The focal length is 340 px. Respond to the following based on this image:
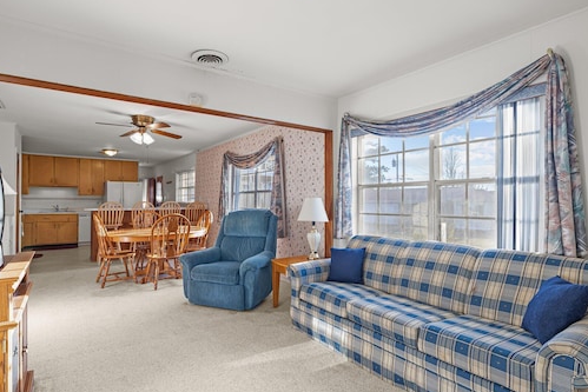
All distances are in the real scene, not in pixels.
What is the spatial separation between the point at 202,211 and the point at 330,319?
4.39m

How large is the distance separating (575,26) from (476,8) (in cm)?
69

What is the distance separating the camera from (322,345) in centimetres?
280

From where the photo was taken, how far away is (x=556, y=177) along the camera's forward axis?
238 cm

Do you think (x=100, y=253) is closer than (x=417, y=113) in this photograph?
No

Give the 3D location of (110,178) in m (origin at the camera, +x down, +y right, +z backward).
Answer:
(-0.48, -5.08, -9.11)

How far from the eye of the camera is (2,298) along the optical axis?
4.35ft

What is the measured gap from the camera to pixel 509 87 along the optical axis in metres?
2.62

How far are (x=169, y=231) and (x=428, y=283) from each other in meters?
3.45

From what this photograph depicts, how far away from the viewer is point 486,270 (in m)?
2.49

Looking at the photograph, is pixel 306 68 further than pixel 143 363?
Yes

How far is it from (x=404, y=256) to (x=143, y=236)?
3466 mm

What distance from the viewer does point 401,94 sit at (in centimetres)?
352

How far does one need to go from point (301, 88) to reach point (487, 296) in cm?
267

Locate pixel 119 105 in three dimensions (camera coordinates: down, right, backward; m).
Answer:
(-1.23, -2.37, -4.50)

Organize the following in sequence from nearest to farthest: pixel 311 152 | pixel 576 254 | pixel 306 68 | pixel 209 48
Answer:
pixel 576 254
pixel 209 48
pixel 306 68
pixel 311 152

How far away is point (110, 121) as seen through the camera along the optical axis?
17.7 ft

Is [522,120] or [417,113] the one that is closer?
[522,120]

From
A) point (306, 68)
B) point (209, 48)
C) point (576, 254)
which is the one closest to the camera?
point (576, 254)

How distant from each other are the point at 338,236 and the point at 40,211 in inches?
335

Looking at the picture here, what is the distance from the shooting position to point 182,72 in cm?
304

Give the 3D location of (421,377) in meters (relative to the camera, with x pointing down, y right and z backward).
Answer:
(1.08, 0.75, -2.06)

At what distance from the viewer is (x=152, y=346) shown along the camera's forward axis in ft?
8.88
